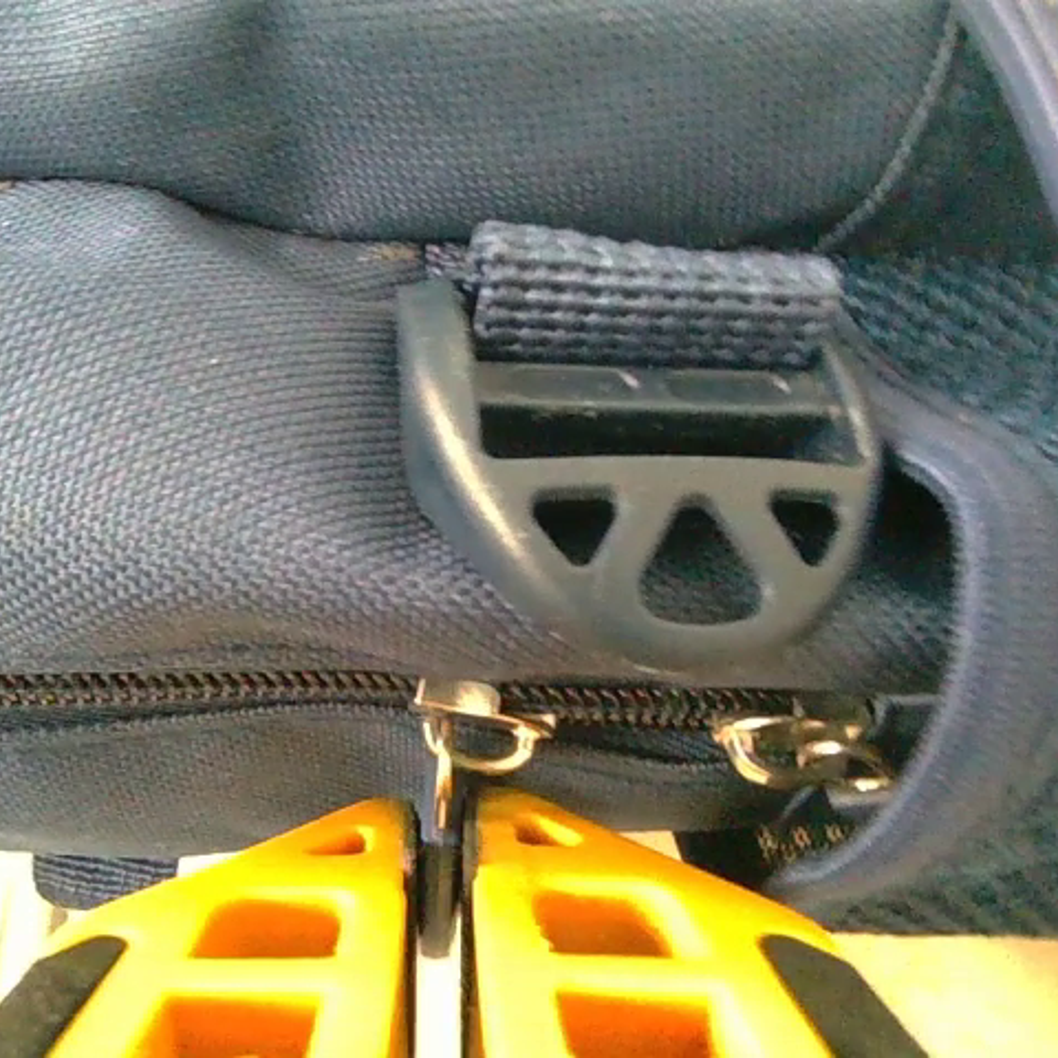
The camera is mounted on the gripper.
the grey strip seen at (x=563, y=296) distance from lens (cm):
7
